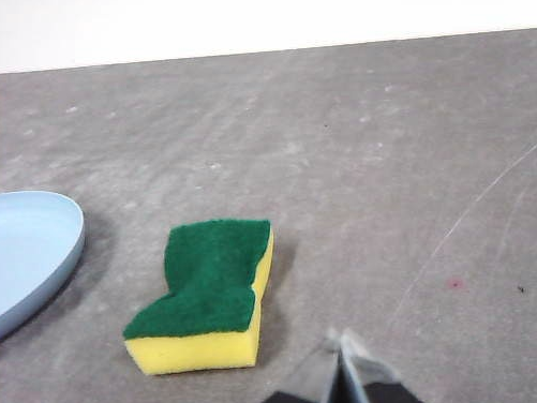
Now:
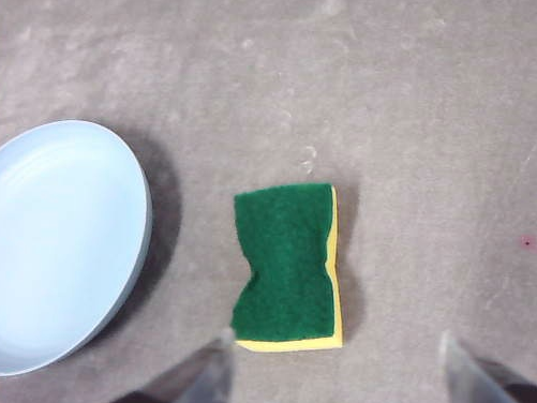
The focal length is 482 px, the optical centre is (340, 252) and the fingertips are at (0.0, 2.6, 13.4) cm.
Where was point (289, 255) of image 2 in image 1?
[215, 265]
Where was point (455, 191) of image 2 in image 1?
[386, 250]
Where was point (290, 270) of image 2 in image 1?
[213, 275]
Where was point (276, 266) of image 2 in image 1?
[198, 275]
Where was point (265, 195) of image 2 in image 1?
[203, 225]
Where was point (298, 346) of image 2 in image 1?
[203, 354]
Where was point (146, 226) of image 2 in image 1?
[68, 258]
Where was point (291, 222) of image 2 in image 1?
[224, 243]
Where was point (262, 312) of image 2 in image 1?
[171, 309]
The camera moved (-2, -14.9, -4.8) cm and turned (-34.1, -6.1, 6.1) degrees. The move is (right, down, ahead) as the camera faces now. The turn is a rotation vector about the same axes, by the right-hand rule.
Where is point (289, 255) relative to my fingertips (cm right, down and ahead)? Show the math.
Same point in image 1: (215, 265)
Lens distortion: small
Without the rotation = (215, 265) rotated by (34.1, 6.1, -6.1) degrees = (238, -38)
Disparity in y = -38 - 255 = -293 px
Pixels from centre = -38 - 252 = -290 px
Depth = (focal length × move down - pixels from centre × move ahead) / disparity = (482 × (-14.9) - (-290) × (-4.8)) / (-293) = (-7181.8 - 1392) / (-293) = -8573.8 / (-293) = 29.3 cm
Right of the camera = (x - centre x) × depth / focal length = (289 - 340) × 29.3 / 482 = -3.1 cm
Down from the camera = (y - centre y) × depth / focal length = (255 - 252) × 29.3 / 482 = 0.2 cm
From the fingertips = (right, down, depth) - fingertips = (-3.1, 0.2, 29.3) - (0.0, 2.6, 13.4) = (-3.1, -2.4, 15.9) cm
If I closed now, would that point be between the fingertips? no
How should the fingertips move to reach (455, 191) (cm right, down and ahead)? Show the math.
Same point in image 1: (386, 250)
Lens distortion: small
Without the rotation = (386, 250) rotated by (34.1, 6.1, -6.1) degrees = (437, -90)
Disparity in y = -90 - 191 = -281 px
Pixels from centre = -90 - 252 = -342 px
Depth = (focal length × move down - pixels from centre × move ahead) / disparity = (482 × (-14.9) - (-342) × (-4.8)) / (-281) = (-7181.8 - 1641.6) / (-281) = -8823.4 / (-281) = 31.4 cm
Right of the camera = (x - centre x) × depth / focal length = (455 - 340) × 31.4 / 482 = 7.5 cm
Down from the camera = (y - centre y) × depth / focal length = (191 - 252) × 31.4 / 482 = -4.0 cm
From the fingertips = (right, down, depth) - fingertips = (7.5, -4.0, 31.4) - (0.0, 2.6, 13.4) = (7.5, -6.6, 18.0) cm
If I closed now, would that point be between the fingertips? no
